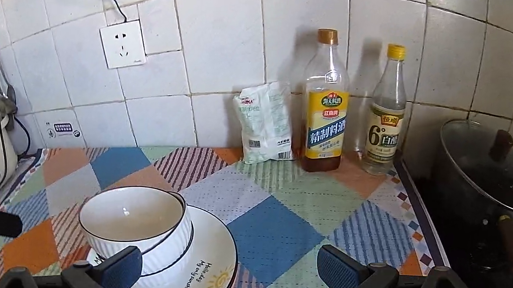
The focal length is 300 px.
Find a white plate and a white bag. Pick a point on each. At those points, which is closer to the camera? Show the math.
White plate: pixel (198, 287), depth ≈ 34.6 cm
White bag: pixel (262, 108), depth ≈ 52.3 cm
Depths: 34.6 < 52.3
Closer: white plate
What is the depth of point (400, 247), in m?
0.389
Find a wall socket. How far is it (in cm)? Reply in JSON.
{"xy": [122, 42], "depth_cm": 50.3}
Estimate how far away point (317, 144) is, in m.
0.505
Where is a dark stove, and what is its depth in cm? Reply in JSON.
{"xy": [473, 250], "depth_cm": 38.4}
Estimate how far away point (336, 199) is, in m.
0.484
